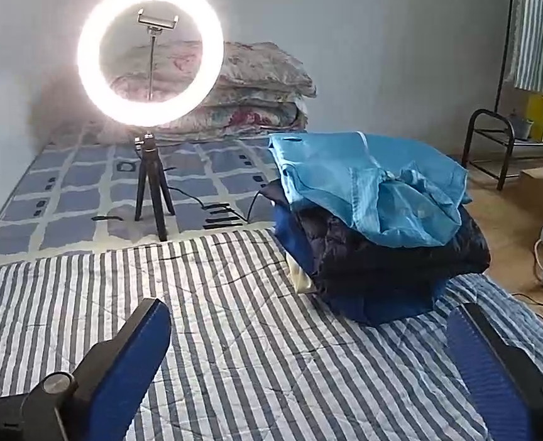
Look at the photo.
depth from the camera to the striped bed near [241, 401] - 42 cm
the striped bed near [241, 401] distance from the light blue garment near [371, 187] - 34 cm
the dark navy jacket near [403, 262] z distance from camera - 51 cm
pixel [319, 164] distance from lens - 63 cm
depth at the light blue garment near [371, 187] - 55 cm
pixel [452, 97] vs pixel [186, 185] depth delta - 109 cm
